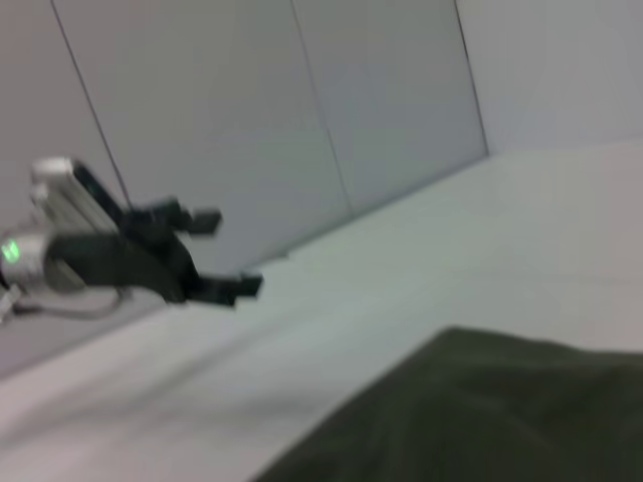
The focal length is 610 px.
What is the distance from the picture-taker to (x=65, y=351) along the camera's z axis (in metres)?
0.850

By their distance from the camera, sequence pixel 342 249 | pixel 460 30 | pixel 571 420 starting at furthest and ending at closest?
pixel 460 30 → pixel 342 249 → pixel 571 420

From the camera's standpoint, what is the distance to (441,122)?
125.6 centimetres

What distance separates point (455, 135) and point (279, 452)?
96.3 cm

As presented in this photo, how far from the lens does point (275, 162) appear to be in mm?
1038

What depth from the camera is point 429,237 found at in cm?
88.0

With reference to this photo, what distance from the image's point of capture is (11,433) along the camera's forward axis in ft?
2.056

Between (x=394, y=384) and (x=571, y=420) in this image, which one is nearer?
(x=571, y=420)

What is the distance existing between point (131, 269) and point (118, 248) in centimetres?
2.0

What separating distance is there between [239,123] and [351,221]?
0.933ft

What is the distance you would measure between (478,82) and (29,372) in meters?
0.987

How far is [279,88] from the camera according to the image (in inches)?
40.68

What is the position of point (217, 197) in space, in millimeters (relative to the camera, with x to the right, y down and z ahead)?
(-176, -73, 975)

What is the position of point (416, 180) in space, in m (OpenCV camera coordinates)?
(0.180, -0.127, 1.233)

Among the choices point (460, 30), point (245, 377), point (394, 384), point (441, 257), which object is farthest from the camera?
point (460, 30)

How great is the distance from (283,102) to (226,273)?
30.7cm

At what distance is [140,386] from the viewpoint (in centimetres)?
65.5

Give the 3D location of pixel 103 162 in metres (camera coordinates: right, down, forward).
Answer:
(-0.316, -0.114, 0.867)

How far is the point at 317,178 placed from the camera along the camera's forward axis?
3.585 feet

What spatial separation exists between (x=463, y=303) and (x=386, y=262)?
0.222 m

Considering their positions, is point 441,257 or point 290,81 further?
point 290,81

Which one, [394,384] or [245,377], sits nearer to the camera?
[394,384]

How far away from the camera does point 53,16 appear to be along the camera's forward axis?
2.691ft
